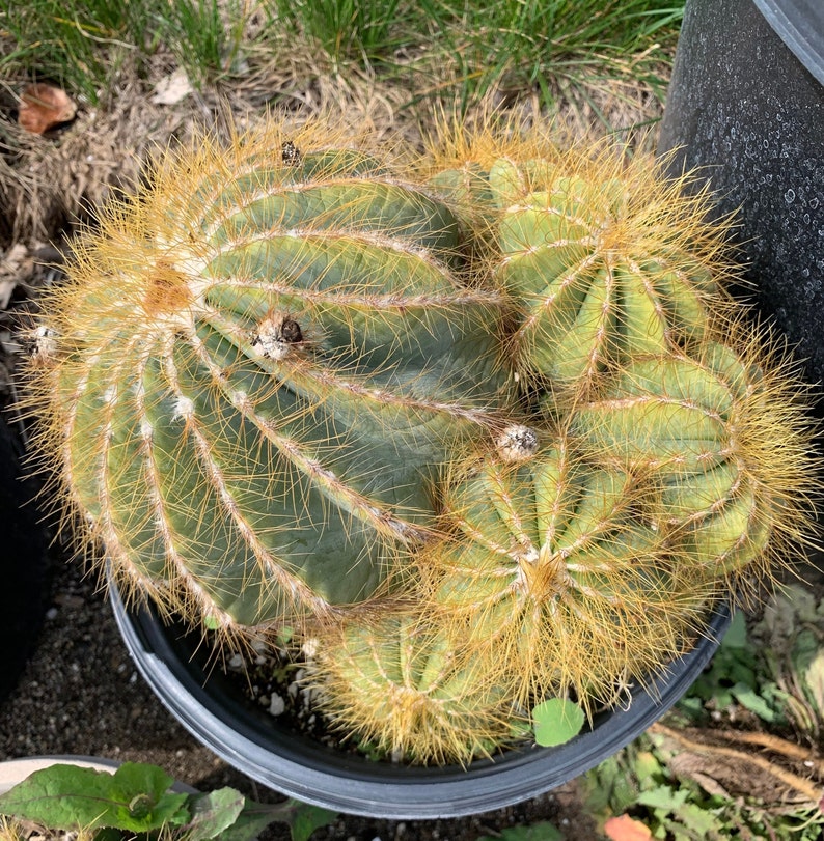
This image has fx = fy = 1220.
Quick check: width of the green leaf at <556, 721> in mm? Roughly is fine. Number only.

19

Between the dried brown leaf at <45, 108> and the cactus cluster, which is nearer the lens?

cactus cluster

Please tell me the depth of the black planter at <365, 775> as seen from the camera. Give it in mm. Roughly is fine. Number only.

489

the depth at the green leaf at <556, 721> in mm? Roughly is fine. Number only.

460

